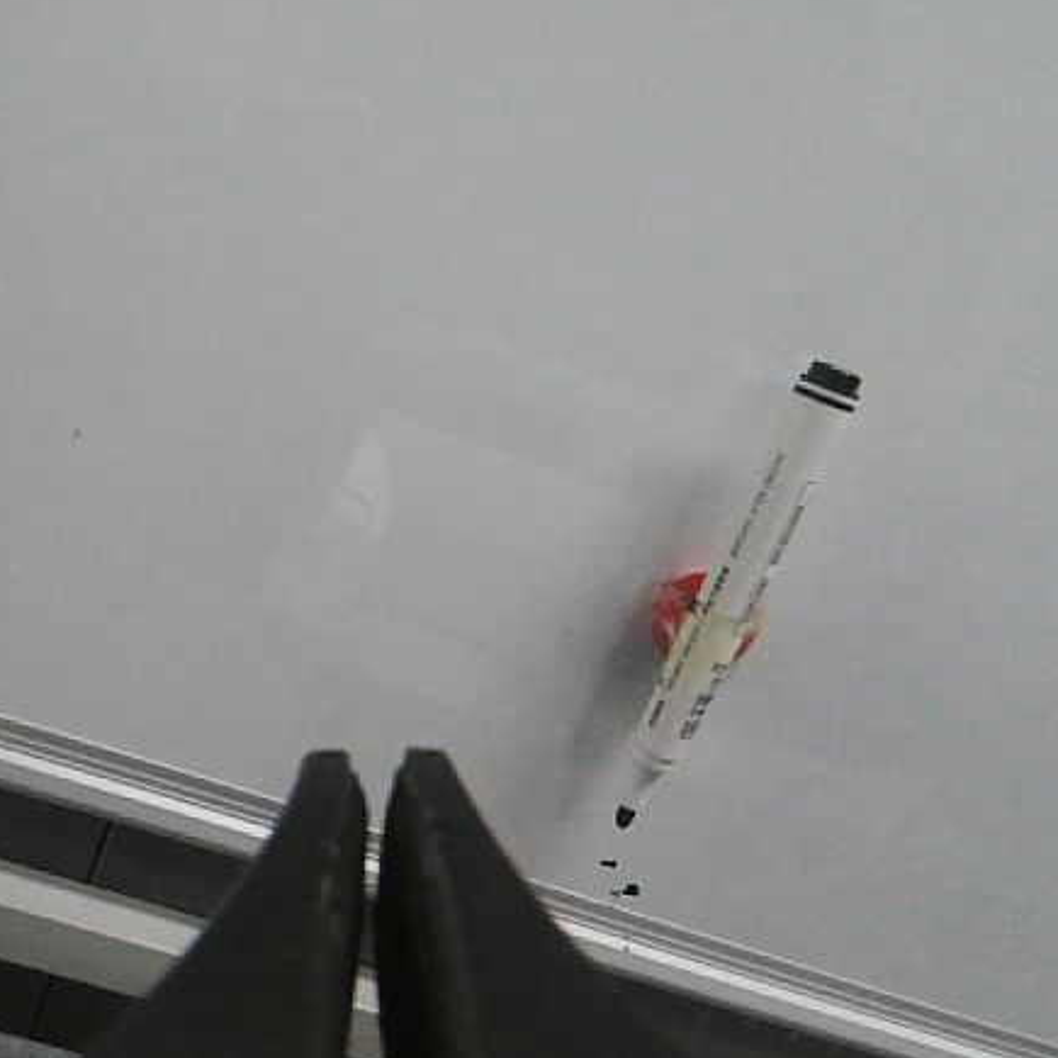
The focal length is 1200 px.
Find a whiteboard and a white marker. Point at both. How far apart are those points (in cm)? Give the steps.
Whiteboard: pixel (220, 373), depth ≈ 30.7 cm
White marker: pixel (701, 660), depth ≈ 31.2 cm
Gap in the image plane ≈ 14.5 cm
Depth gap = 31.2 - 30.7 = 0.5 cm
Total distance = sqrt(gap in the image plane^2 + depth gap^2) = sqrt(14.5^2 + 0.5^2) = 14.5 cm
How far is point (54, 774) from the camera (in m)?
0.336
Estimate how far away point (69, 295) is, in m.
0.299
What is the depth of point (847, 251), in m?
0.307
